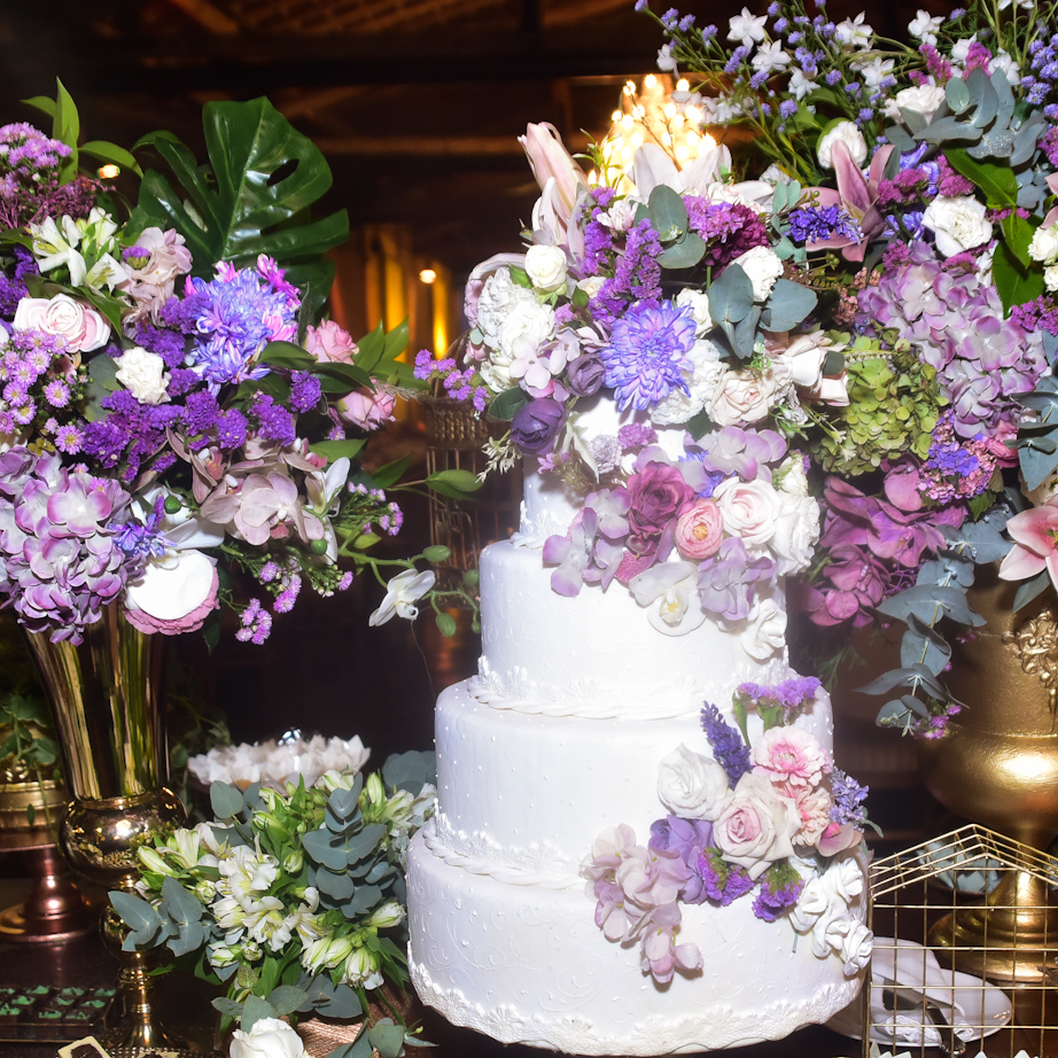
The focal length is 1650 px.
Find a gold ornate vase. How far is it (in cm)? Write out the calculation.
Position in the image: (109, 782)
Edges: (100, 617), (133, 1045)
Apparent size = sqrt((133 - 100)^2 + (1045 - 617)^2) = 429 px
True size: about 37.9 cm
Distance = focal length * true size / apparent size = 1650 * 37.9 / 429 = 145.8 cm
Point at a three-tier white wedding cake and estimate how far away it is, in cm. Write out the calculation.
Position in the image: (584, 784)
Edges: (528, 479), (660, 1052)
Apparent size = sqrt((660 - 528)^2 + (1052 - 479)^2) = 588 px
True size: about 41.6 cm
Distance = focal length * true size / apparent size = 1650 * 41.6 / 588 = 116.7 cm
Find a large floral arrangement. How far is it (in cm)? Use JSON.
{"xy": [68, 389], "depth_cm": 119.6}
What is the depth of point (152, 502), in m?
1.26
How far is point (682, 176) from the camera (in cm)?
112.6
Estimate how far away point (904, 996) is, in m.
1.43
